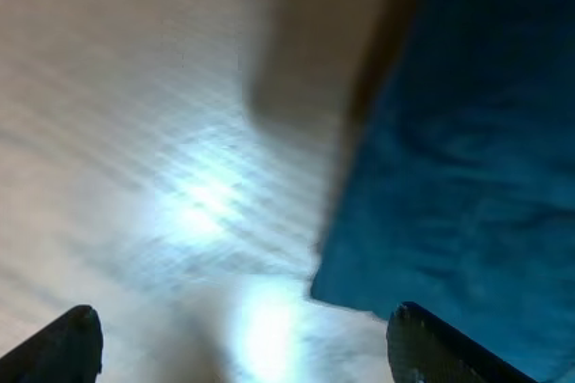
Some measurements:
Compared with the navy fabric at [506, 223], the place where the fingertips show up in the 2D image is lower.
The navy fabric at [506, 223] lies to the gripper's right.
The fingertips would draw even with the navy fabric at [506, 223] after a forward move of 71 mm.
